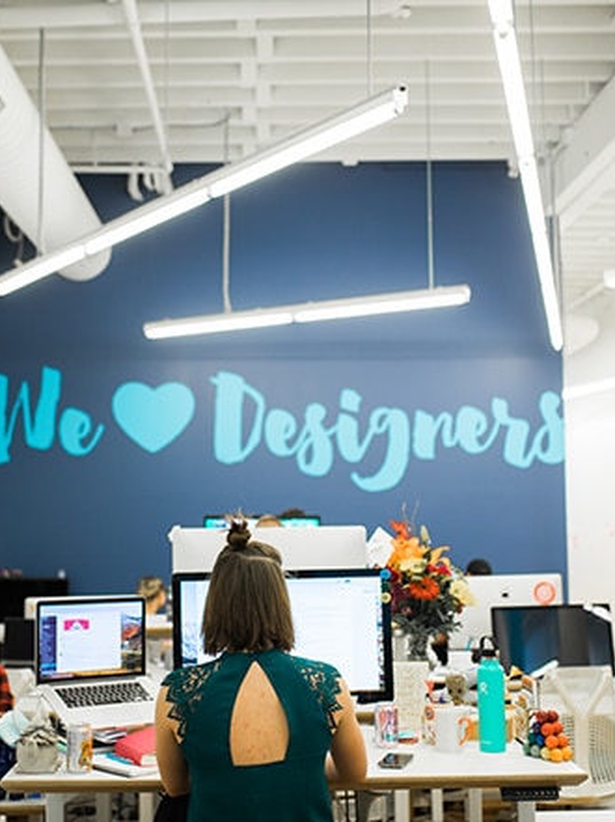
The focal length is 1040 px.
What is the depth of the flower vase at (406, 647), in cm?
360.4
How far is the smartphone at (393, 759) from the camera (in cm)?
286.7
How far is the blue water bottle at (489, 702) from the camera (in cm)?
298.6
